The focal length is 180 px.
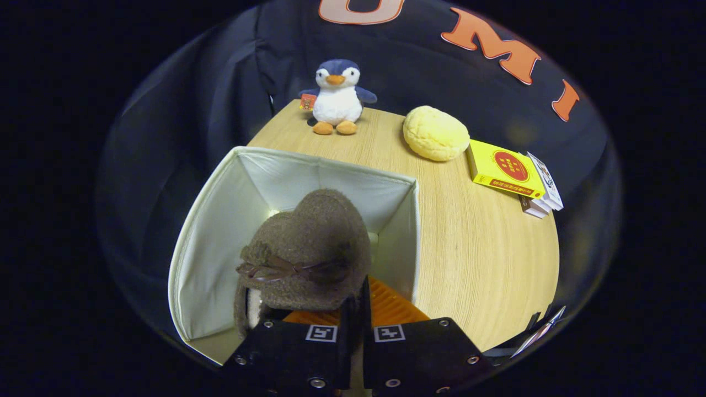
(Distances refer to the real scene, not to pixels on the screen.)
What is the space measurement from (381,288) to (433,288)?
0.745ft

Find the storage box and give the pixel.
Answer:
(209, 231)

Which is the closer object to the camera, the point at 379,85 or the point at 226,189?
the point at 226,189

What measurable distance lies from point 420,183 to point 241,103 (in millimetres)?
816

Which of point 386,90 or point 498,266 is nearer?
point 498,266

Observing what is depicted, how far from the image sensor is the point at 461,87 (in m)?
0.41

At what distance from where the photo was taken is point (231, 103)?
0.50m

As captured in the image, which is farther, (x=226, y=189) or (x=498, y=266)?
(x=498, y=266)

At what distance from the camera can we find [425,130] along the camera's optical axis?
36.5 centimetres

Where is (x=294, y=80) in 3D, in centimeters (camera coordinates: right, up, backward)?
(-29.1, 65.0, -58.7)

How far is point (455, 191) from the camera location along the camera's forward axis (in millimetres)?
397

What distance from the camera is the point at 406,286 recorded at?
0.13 m

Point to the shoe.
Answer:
[309,248]

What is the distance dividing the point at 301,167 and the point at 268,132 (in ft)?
1.21

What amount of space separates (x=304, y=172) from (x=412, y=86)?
0.58m

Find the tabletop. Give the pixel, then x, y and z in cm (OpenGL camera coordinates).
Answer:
(485, 259), at (28.3, -13.8, -31.7)

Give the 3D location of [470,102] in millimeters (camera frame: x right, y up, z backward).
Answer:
(390, 415, -441)

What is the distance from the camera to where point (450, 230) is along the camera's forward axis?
0.34 m

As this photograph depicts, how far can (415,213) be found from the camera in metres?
0.15

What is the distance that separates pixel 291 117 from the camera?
18.50 inches
